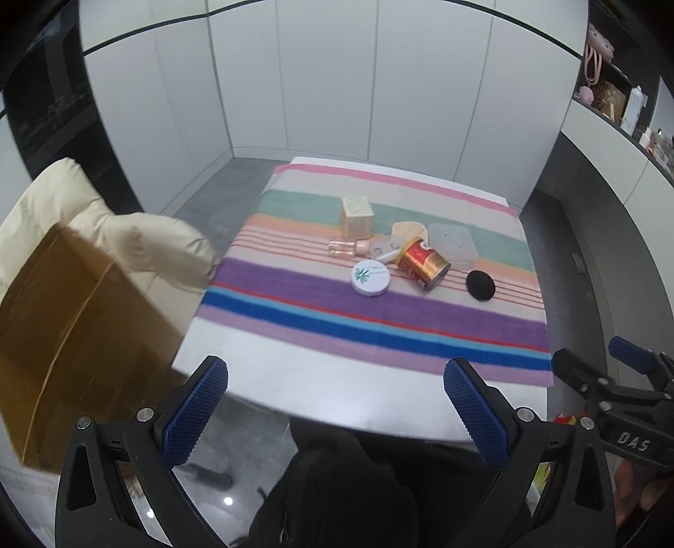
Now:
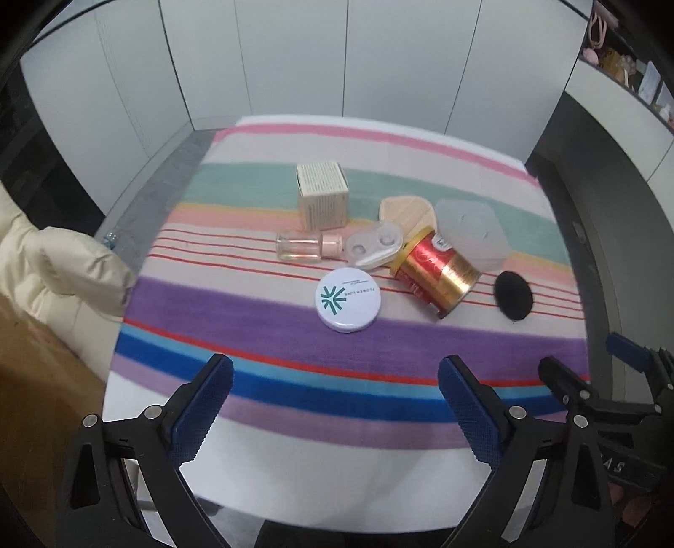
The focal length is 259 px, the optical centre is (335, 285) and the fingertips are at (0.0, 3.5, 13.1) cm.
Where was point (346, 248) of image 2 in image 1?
[370, 250]
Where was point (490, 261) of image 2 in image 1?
[462, 262]
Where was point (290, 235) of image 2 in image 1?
[335, 240]
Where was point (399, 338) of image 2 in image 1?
[401, 302]
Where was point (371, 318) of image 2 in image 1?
[383, 287]
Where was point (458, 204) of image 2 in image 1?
[444, 227]
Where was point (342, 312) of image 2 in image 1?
[366, 283]
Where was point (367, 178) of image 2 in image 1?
[384, 209]
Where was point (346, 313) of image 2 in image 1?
[368, 283]
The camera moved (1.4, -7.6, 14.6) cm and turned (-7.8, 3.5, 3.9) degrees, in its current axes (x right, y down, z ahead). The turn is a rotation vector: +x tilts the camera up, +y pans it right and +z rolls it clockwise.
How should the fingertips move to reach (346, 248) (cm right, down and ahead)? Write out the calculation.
Match in image 1: (370, 250)
Lens distortion: small
Corrected for the turn = (370, 250) rotated by (7.8, -3.5, -3.9) degrees = (351, 212)
Parallax in y = 212 - 248 = -36 px
Pixels from centre = 212 - 285 = -73 px
Depth = (focal length · move down - pixels from centre · move ahead) / parallax = (259 · (-7.6) - (-73) · 14.6) / (-36) = (-1968.4 - (-1065.8)) / (-36) = -902.6 / (-36) = 25.1 cm
Right of the camera = (x - centre x) · depth / focal length = (346 - 335) · 25.1 / 259 = 1.1 cm
Down from the camera = (y - centre y) · depth / focal length = (248 - 285) · 25.1 / 259 = -3.6 cm
Offset = (right, down, depth) - fingertips = (1.1, -3.6, 25.1) - (0.0, 3.5, 13.1) = (1.1, -7.1, 12.0) cm
Between the fingers? no
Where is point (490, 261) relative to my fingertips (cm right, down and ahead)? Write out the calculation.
Match in image 1: (462, 262)
Lens distortion: too large to triangulate
Depth by eye ≈ 23.5 cm
Right of the camera ≈ 16.3 cm
Down from the camera ≈ -2.5 cm
Offset = (right, down, depth) - fingertips = (16.3, -2.5, 23.5) - (0.0, 3.5, 13.1) = (16.3, -6.0, 10.4) cm
Between the fingers? no
